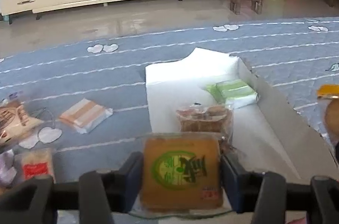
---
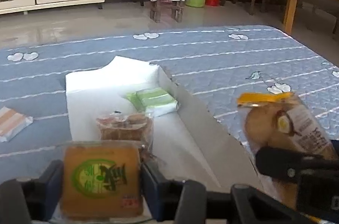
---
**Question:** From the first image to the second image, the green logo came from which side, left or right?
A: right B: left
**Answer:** A: right

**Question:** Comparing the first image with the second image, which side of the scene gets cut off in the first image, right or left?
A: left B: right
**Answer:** B: right

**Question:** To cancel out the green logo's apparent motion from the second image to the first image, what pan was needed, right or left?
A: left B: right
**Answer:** B: right

